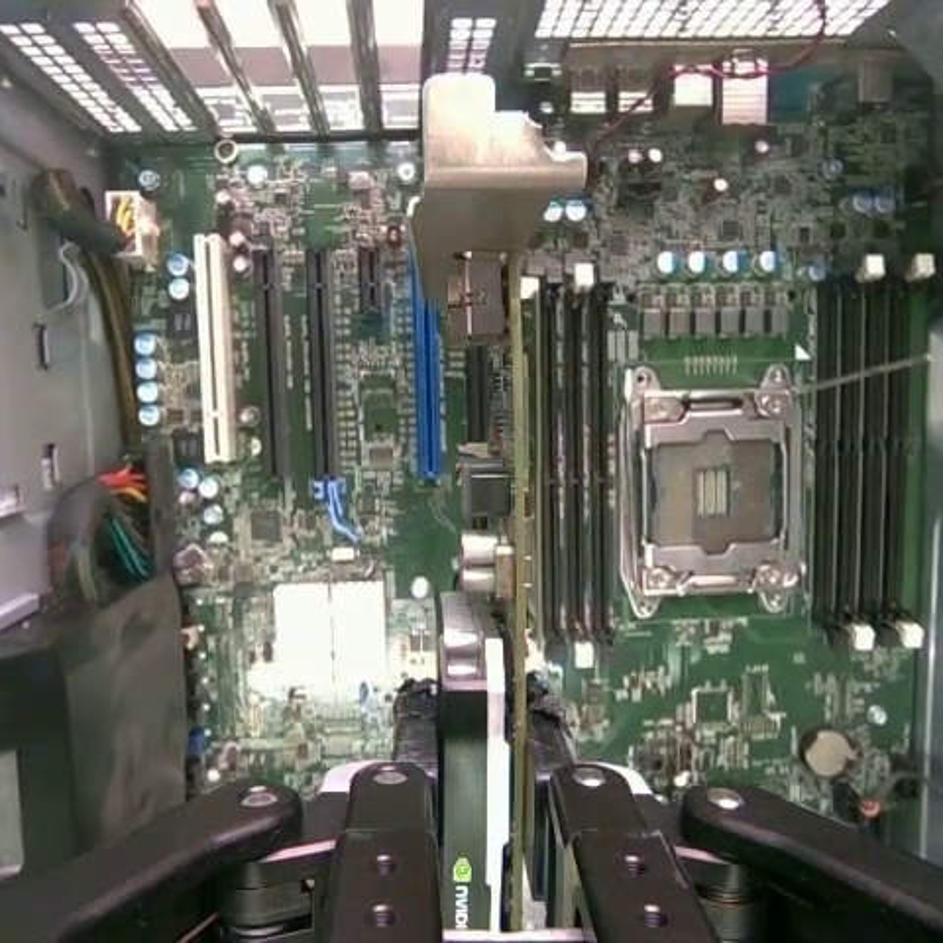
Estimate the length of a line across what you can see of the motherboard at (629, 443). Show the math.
Real span ≈ 30.5 cm
Endpoints: (167, 439), (917, 447)
Span in the image = √((917 − 167)² + (447 − 439)²) = 750 px
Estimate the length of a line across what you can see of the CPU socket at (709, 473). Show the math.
Real span ≈ 8.3 cm
Endpoints: (708, 392), (711, 595)
Span in the image = √((711 − 708)² + (595 − 392)²) = 203 px
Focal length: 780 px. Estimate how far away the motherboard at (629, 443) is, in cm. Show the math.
Distance = focal length × real span / span in the image = 780 × 30.5 / 750 = 31.7 cm
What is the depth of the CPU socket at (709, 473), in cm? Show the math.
Distance = focal length × real span / span in the image = 780 × 8.3 / 203 = 31.9 cm
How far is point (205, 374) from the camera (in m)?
0.291
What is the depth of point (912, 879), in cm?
8.1
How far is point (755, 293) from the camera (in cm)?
31.1
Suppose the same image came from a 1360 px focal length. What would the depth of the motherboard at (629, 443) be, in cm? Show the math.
Distance = focal length × real span / span in the image = 1360 × 30.5 / 750 = 55.3 cm
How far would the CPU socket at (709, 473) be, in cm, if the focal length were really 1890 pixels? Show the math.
Distance = focal length × real span / span in the image = 1890 × 8.3 / 203 = 77.3 cm
